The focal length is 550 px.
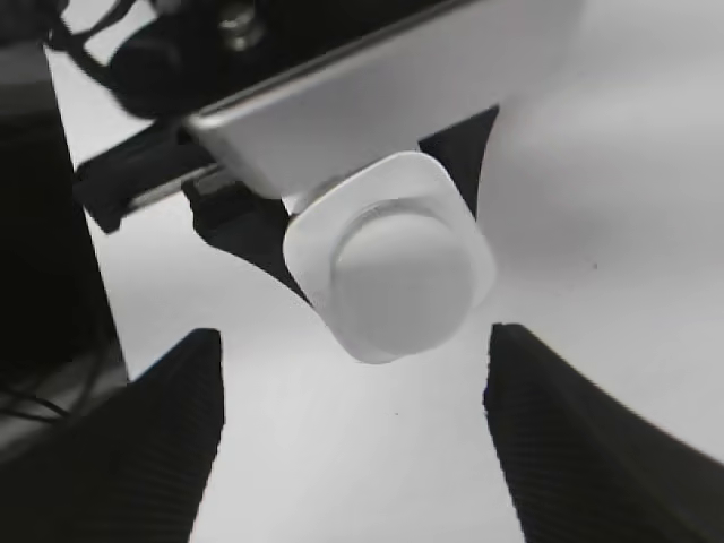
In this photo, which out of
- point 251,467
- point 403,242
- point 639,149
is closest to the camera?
point 403,242

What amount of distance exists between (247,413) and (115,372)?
7.0cm

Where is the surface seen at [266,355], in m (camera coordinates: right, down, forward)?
(-0.050, 0.054, 0.284)

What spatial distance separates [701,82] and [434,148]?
0.154 metres

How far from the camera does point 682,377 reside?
28.7 cm

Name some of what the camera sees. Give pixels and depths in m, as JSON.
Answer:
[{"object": "cap", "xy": [402, 278], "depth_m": 0.153}]

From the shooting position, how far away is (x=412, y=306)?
15.5 cm

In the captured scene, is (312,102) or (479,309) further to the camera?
(479,309)

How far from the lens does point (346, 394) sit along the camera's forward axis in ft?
0.949

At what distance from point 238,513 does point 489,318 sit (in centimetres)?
17.2

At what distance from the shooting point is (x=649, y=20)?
252mm

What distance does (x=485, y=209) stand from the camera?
270 millimetres

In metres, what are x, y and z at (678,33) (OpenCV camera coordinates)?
(0.142, -0.099, 0.254)

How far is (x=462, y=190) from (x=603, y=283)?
0.123 m

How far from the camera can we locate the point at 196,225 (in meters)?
0.179

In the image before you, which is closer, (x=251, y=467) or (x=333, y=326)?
(x=333, y=326)

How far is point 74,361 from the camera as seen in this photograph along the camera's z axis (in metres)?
0.286

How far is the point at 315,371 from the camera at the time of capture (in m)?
0.286
